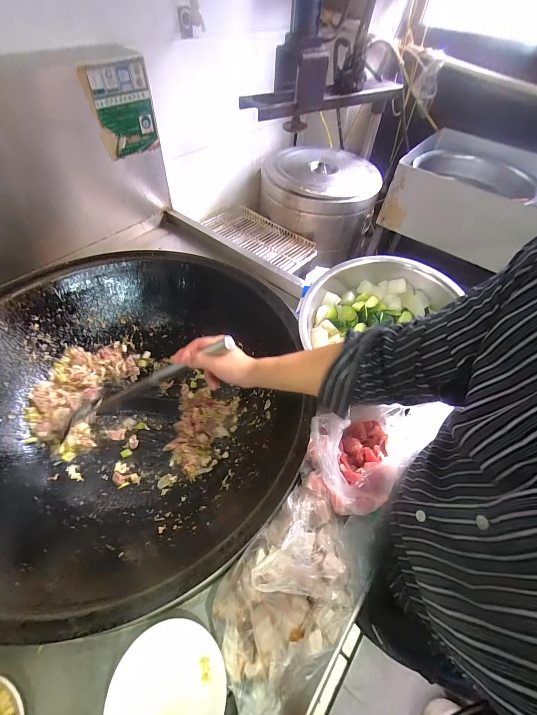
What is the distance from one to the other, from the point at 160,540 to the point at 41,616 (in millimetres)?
195

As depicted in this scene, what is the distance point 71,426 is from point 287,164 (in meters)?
1.32

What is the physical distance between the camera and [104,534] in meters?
0.59

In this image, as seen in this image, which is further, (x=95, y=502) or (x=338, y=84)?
(x=338, y=84)

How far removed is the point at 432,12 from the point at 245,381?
6.300 feet

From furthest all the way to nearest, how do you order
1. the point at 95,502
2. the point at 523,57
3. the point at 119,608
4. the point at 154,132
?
the point at 523,57, the point at 154,132, the point at 95,502, the point at 119,608

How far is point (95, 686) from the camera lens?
406 millimetres

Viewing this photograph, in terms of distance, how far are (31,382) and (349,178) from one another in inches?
54.60

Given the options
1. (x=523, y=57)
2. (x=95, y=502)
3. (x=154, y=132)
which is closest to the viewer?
(x=95, y=502)

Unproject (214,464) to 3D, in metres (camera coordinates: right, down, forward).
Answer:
(-0.136, 0.268, 0.726)

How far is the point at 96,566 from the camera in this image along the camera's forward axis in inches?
20.00

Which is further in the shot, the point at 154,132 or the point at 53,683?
the point at 154,132

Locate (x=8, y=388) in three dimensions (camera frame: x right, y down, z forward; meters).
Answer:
(-0.649, 0.078, 0.722)

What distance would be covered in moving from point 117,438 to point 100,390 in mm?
165

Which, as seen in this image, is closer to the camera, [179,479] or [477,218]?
[179,479]

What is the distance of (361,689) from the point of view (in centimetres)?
96.3

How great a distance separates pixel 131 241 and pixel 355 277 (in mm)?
775

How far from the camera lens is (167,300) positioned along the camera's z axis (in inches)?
35.24

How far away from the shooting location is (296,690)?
1.258 feet

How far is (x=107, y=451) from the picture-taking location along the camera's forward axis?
2.513 feet

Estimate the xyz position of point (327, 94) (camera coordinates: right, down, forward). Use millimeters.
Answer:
(214, -953, 1046)

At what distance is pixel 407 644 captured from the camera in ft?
1.49

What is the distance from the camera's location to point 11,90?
0.68 meters
